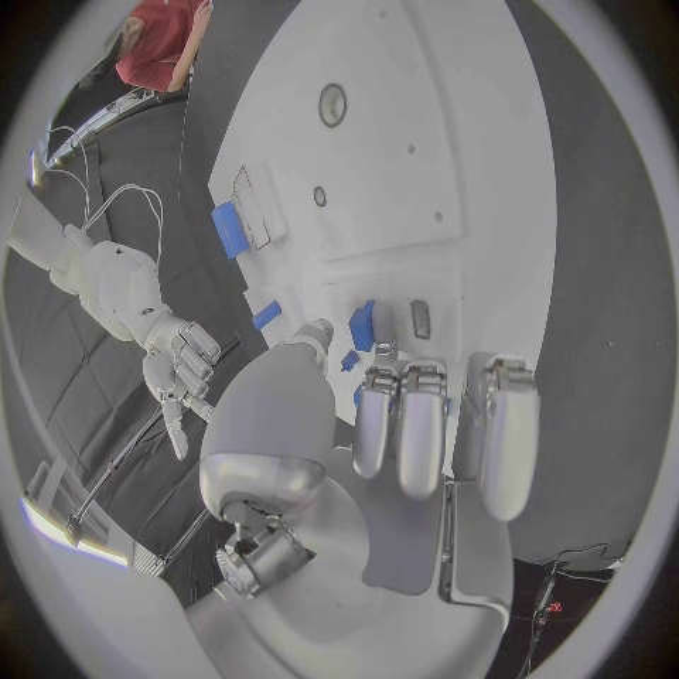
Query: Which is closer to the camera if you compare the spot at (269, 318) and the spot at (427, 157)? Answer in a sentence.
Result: Between the spot at (269, 318) and the spot at (427, 157), the one that comes first in depth is the spot at (427, 157).
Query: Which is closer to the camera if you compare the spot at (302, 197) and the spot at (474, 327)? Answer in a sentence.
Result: Between the spot at (302, 197) and the spot at (474, 327), the one that comes first in depth is the spot at (474, 327).
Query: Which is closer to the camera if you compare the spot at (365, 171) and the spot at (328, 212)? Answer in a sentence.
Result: Between the spot at (365, 171) and the spot at (328, 212), the one that comes first in depth is the spot at (365, 171).
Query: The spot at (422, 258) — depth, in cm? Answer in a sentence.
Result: The distance between the camera and the spot at (422, 258) comes out to 10.6 cm.
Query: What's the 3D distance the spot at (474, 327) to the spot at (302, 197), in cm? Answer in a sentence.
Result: As the crow flies, the spot at (474, 327) to the spot at (302, 197) is 14.3 cm.
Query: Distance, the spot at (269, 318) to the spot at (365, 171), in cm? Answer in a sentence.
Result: The spot at (365, 171) lies at a distance from the spot at (269, 318) of about 18.2 cm.
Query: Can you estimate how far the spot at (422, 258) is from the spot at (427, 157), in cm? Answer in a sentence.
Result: The actual distance between the spot at (427, 157) and the spot at (422, 258) is close to 4.7 cm.
